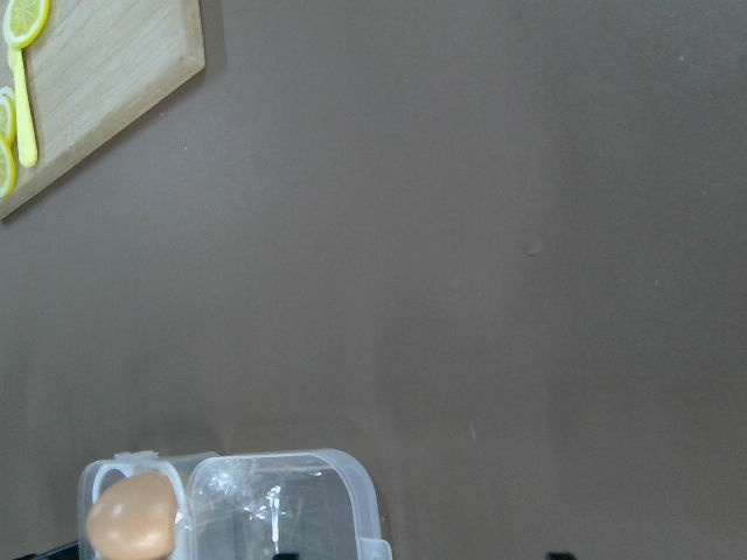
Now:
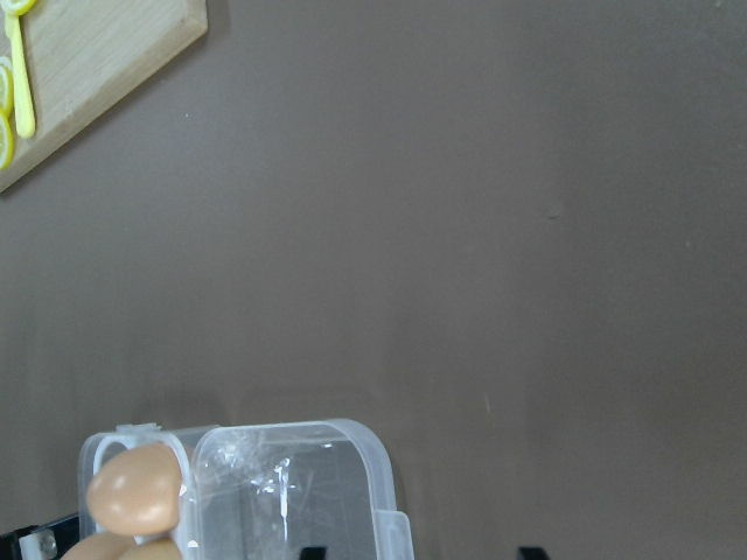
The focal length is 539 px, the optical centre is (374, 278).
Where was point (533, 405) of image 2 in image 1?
[512, 438]
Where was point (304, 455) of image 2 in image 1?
[294, 482]
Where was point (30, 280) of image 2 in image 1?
[31, 304]
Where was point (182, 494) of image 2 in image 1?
[178, 521]
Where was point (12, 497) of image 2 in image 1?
[11, 518]
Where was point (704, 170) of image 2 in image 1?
[667, 219]
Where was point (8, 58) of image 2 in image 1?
[11, 89]
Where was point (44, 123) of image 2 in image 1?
[46, 152]
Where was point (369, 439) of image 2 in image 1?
[354, 468]
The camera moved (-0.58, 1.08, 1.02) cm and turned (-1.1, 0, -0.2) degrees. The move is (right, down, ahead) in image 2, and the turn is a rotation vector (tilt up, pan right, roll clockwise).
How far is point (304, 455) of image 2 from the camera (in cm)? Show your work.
Match in image 1: (294, 482)
Lens distortion: small
Without the rotation = (294, 482) rotated by (1.1, 0, 0.2) degrees = (294, 470)
Shift in y = 470 − 455 = 15 px
Pixels from centre = 470 − 278 = 192 px
Depth = (focal length × move down − pixels from centre × move ahead) ÷ shift = (539 × 1.08 − 192 × 1.02) ÷ 15 = (582.12 − 195.84) ÷ 15 = 386.28 ÷ 15 = 25.8 cm
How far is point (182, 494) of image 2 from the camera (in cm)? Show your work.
Match in image 1: (178, 521)
Lens distortion: small
Without the rotation = (178, 521) rotated by (1.1, 0, 0.2) degrees = (179, 508)
Shift in y = 508 − 494 = 14 px
Pixels from centre = 508 − 278 = 230 px
Depth = (focal length × move down − pixels from centre × move ahead) ÷ shift = (539 × 1.08 − 230 × 1.02) ÷ 14 = (582.12 − 234.6) ÷ 14 = 347.52 ÷ 14 = 24.8 cm
